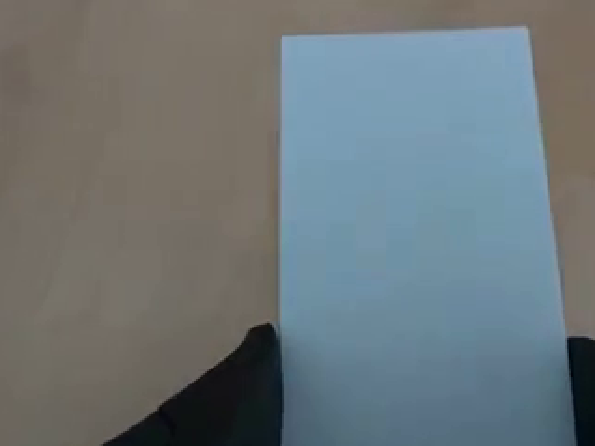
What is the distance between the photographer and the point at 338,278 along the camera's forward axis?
0.366ft

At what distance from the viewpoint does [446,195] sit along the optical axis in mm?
114

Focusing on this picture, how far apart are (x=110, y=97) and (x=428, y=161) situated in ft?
0.242

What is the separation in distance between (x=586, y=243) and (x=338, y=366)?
0.218 feet

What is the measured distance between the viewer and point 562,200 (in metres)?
0.134

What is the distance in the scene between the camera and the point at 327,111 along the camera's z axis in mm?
123

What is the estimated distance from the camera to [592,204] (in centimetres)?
13.4

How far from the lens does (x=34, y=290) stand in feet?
0.424

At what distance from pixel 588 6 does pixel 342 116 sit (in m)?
0.079

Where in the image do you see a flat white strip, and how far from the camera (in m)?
[413, 239], 0.112 m

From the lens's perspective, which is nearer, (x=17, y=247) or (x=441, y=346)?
(x=441, y=346)

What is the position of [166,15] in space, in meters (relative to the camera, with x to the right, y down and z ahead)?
(-0.030, -0.049, 0.150)

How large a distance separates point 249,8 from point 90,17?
0.121 feet

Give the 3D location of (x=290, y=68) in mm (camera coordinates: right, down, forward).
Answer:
(-1, -31, 126)

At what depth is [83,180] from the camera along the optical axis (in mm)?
137

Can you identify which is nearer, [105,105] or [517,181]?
[517,181]

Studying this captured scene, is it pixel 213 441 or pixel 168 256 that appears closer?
pixel 213 441

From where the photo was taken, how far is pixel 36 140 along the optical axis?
139mm
